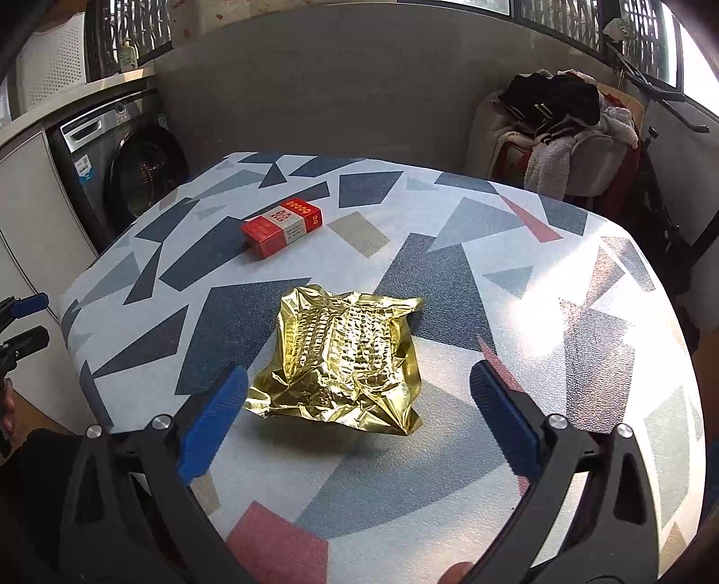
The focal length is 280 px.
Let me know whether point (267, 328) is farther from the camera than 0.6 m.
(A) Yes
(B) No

B

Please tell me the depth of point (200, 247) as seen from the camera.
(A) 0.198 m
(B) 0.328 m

B

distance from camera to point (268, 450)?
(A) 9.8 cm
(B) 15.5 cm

B

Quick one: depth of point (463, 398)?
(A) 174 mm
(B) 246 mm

A

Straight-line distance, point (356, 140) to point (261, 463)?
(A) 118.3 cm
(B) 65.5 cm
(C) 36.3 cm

A

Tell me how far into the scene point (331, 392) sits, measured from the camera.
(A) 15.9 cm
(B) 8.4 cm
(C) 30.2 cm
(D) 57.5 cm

A

